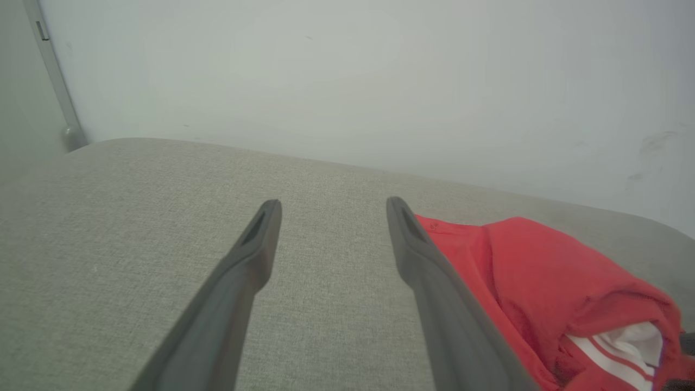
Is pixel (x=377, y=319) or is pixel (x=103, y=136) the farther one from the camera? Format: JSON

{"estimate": "pixel (x=103, y=136)"}

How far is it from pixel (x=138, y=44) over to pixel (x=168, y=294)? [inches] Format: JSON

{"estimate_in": 22.9}

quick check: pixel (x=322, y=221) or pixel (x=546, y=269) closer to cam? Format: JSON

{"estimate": "pixel (x=546, y=269)"}

